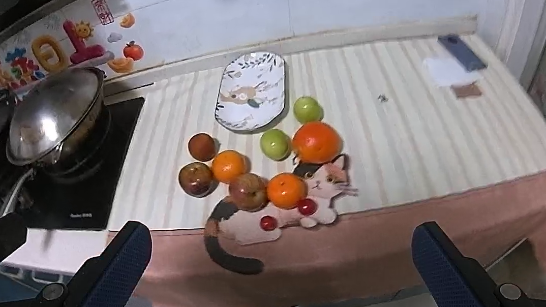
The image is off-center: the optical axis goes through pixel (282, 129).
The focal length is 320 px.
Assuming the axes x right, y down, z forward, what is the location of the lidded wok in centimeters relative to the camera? (-49.2, -3.3, 55.6)
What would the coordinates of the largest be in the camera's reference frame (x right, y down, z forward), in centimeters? (6.6, 1.4, 55.4)
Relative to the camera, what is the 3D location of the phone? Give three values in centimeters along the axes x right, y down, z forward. (48.7, -22.0, 72.8)
